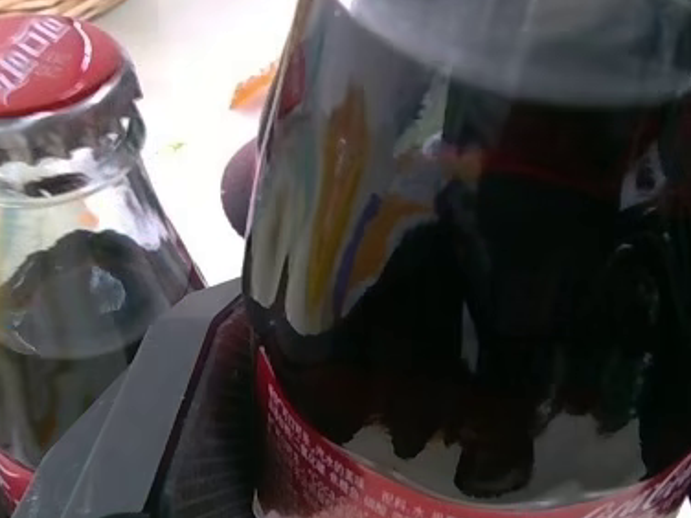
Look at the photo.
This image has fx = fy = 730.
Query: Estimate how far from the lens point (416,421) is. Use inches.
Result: Along the camera's viewing axis, point (416,421) is 2.4 inches out.
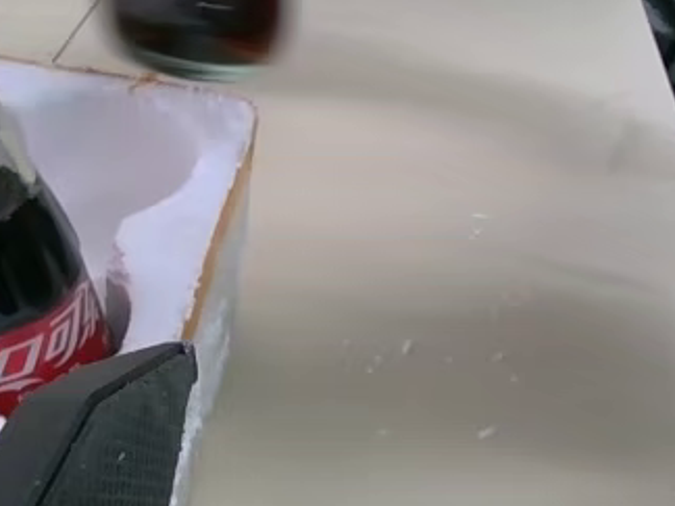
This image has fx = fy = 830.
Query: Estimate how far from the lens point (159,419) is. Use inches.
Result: Along the camera's viewing axis, point (159,419) is 3.6 inches out.
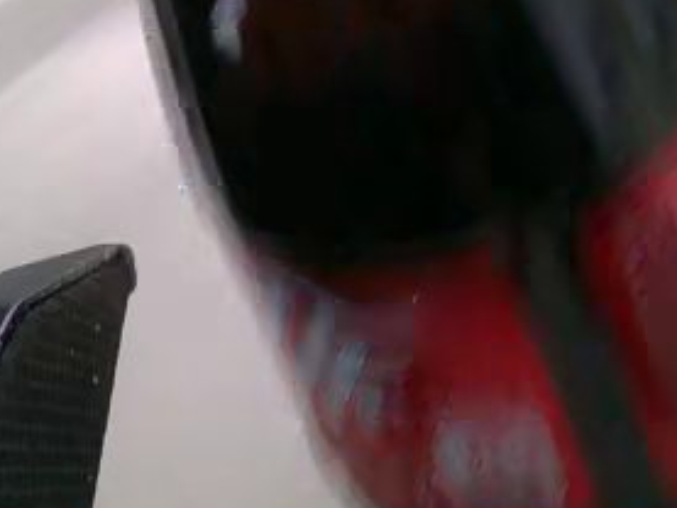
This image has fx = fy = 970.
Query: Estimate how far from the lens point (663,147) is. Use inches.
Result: Along the camera's viewing axis, point (663,147) is 3.1 inches out.
